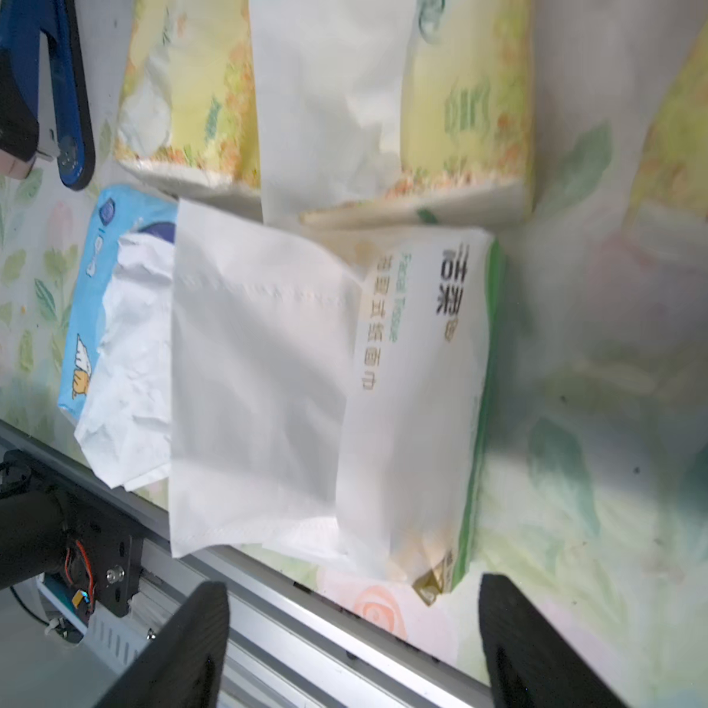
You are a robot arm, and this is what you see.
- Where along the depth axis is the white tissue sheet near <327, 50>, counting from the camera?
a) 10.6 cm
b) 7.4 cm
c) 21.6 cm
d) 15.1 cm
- d
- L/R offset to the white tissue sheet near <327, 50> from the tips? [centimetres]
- 0.8 cm to the left
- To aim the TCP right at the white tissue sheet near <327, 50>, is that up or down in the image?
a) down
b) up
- b
